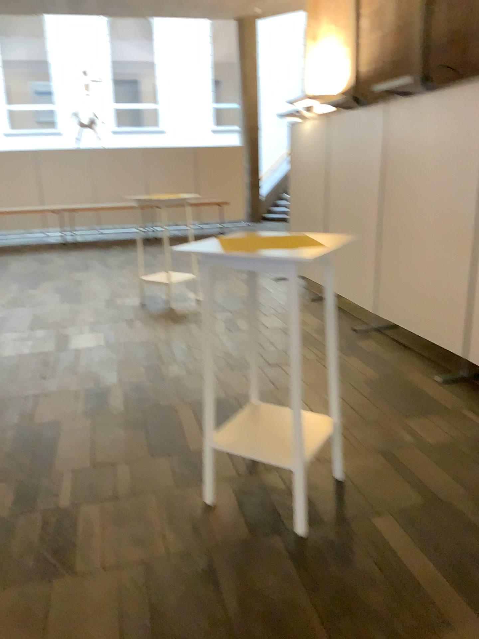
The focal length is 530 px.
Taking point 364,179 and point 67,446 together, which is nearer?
point 67,446

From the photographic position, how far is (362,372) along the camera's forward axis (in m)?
3.90

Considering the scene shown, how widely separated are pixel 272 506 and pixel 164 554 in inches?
20.9

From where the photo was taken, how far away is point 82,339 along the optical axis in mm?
4812

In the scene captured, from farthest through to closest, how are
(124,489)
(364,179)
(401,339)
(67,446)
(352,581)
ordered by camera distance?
(364,179) → (401,339) → (67,446) → (124,489) → (352,581)

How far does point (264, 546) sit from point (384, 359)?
2308 millimetres

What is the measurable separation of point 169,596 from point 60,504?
811 millimetres

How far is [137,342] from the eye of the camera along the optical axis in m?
4.73

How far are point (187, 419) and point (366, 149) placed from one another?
9.65 ft

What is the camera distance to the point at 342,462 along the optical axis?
8.40ft

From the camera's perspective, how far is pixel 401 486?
2.52 m

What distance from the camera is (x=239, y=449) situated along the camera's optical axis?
232 centimetres

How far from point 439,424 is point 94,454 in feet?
6.47

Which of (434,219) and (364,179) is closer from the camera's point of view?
(434,219)

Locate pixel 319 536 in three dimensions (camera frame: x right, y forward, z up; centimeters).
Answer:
(33, 220, -91)

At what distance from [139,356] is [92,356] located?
40cm

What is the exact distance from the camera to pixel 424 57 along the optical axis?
424 cm

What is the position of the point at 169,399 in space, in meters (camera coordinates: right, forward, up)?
(-0.48, 3.56, -0.55)

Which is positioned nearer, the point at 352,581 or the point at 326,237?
the point at 352,581

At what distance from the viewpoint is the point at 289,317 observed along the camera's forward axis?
2.09 meters

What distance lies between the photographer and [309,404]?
3221 millimetres

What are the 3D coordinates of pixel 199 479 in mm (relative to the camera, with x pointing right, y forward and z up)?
(-203, 2639, -803)

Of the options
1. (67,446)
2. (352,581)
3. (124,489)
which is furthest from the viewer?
(67,446)
